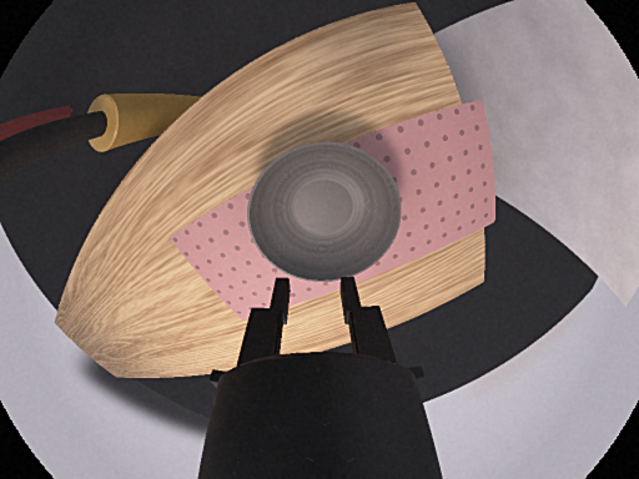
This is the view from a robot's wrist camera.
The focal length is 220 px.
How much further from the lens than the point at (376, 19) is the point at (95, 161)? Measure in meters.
Around 0.594 m
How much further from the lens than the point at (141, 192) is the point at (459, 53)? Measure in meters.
Around 0.099 m
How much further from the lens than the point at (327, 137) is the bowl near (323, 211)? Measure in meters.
Around 0.046 m
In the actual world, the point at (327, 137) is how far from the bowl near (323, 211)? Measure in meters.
Around 0.096 m
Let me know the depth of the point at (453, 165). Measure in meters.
Around 0.266 m
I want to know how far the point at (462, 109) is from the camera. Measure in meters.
Around 0.223 m
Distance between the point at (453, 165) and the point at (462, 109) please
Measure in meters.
Around 0.084 m
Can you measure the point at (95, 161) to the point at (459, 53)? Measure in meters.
Around 1.728 m
